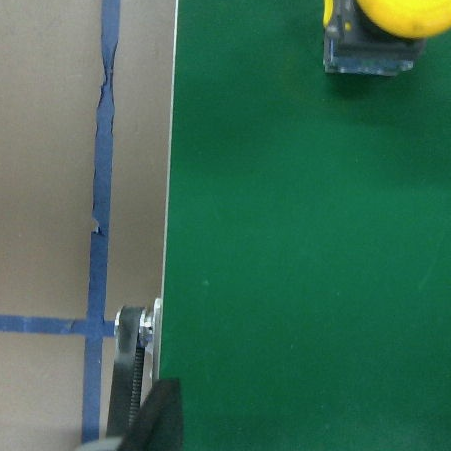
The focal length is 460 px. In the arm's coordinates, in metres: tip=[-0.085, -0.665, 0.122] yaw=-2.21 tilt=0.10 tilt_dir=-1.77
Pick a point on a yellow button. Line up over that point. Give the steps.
Yellow button: pixel (408, 8)
Spot straight below the gripper: (302, 343)
Offset right in the picture ≈ 0.027 m
Offset up in the picture ≈ 0.125 m
Picture right, in the arm's axes = (cos(yaw), sin(yaw)) = (cos(-2.21), sin(-2.21)) = (-0.597, -0.803)
Picture up, in the arm's axes = (-sin(yaw), cos(yaw)) = (0.803, -0.597)
Move = offset right × picture right + offset up × picture up = 0.027 × (-0.597, -0.803) + 0.125 × (0.803, -0.597) = (0.084, -0.096) m
Goal = tip + move = (-0.085, -0.665) + (0.084, -0.096) = (-0.001, -0.761) m
Length of the move = √(0.084² + (-0.096)²) = 0.128 m
Lined up before the move (within 0.02 m)? 0.128 ≥ 0.02, so no
